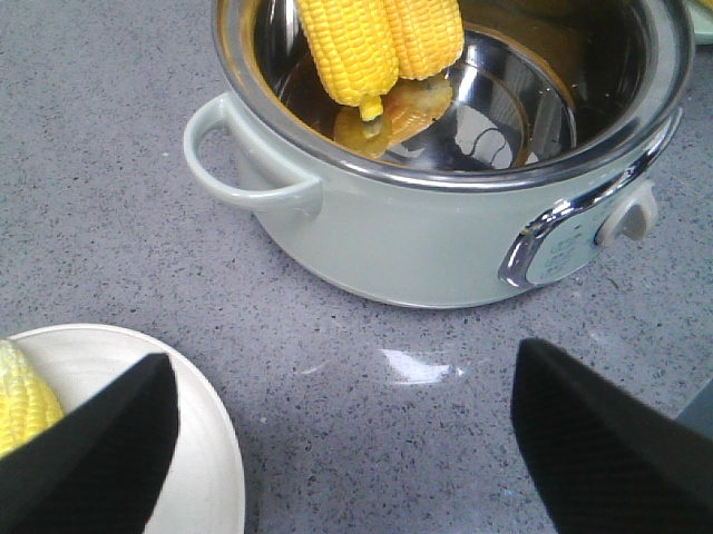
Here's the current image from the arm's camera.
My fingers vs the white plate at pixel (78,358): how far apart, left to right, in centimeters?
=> left 14.6
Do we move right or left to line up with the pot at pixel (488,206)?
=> right
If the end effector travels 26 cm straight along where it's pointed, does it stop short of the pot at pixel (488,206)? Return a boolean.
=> False
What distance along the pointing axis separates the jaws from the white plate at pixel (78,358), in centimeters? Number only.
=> 16.4
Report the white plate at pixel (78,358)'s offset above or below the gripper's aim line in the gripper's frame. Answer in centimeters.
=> down 10.1
